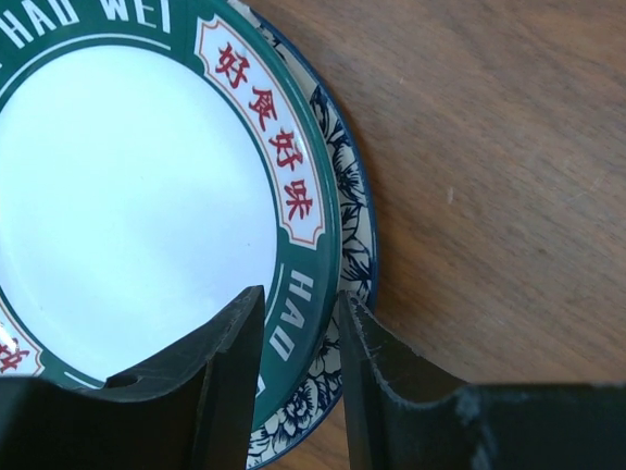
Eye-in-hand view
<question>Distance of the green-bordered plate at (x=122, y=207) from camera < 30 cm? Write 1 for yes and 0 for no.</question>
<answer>1</answer>
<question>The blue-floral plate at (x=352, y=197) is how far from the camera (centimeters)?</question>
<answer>14.6 cm.</answer>
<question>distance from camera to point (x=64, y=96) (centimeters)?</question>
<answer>17.8 cm.</answer>
